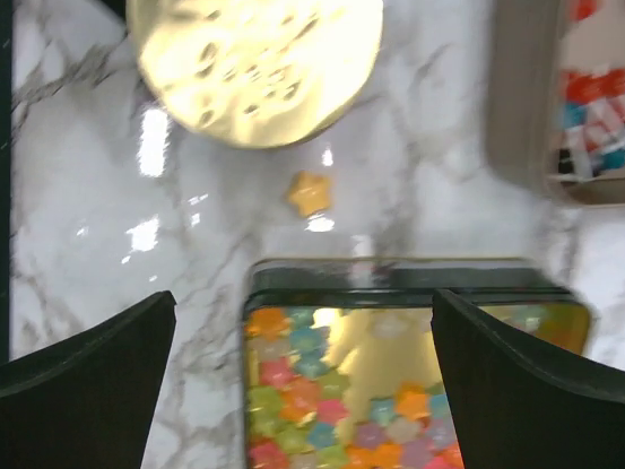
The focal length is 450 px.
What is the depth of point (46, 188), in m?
0.22
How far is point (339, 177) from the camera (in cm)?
23.4
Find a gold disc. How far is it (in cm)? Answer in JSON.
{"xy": [257, 57], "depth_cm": 14.9}
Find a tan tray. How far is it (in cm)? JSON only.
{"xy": [531, 14], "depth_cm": 17.9}
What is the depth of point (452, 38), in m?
0.22
